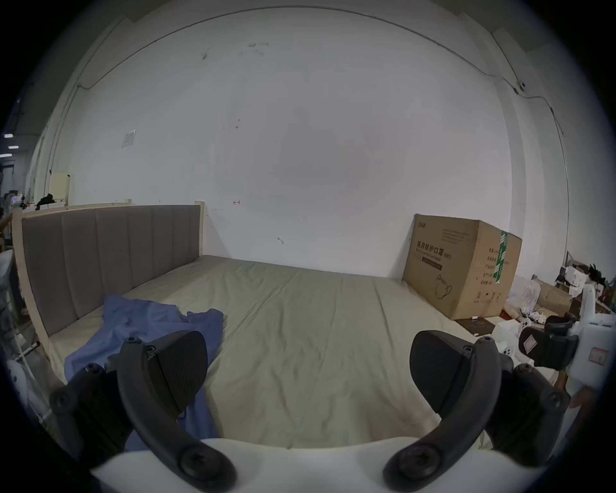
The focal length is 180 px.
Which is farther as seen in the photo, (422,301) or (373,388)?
(422,301)

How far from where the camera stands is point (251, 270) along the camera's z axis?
3.449 feet

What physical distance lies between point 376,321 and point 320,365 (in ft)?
1.12

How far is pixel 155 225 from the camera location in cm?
68.2

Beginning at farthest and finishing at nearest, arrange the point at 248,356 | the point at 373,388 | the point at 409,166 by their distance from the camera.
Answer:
the point at 409,166 > the point at 248,356 > the point at 373,388

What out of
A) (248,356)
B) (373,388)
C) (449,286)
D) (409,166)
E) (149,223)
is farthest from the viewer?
(409,166)

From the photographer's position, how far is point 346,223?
1.20 meters

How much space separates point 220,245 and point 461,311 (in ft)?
5.05

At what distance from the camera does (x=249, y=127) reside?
105.6cm

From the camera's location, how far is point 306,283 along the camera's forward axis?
38.17 inches

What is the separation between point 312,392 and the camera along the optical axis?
327mm

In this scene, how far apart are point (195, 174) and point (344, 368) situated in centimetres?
144.3

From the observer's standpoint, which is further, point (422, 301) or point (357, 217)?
point (357, 217)

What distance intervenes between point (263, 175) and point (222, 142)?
420mm

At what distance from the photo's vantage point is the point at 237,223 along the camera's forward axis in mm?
1190

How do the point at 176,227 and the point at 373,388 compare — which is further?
the point at 176,227

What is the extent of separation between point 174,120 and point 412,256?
7.180ft

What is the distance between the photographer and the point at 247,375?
347 mm

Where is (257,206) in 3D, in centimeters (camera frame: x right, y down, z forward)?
(-33.8, -27.2, 117.0)

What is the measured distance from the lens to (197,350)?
0.06 metres

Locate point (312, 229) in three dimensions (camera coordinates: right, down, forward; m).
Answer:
(0.024, -0.119, 1.200)

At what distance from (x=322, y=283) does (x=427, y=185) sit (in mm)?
1059

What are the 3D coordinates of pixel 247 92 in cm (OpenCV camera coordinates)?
(-45.6, -115.5, 98.9)
